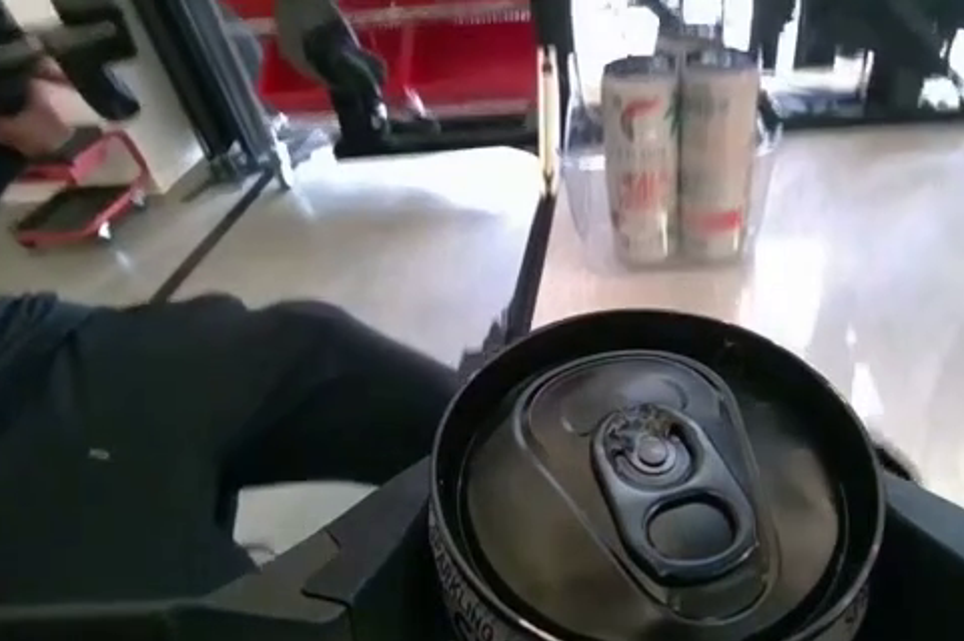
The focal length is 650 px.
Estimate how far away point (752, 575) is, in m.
0.074
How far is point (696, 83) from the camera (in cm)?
44.6
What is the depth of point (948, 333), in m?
0.465
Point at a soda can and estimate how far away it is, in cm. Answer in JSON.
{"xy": [640, 79], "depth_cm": 44.4}
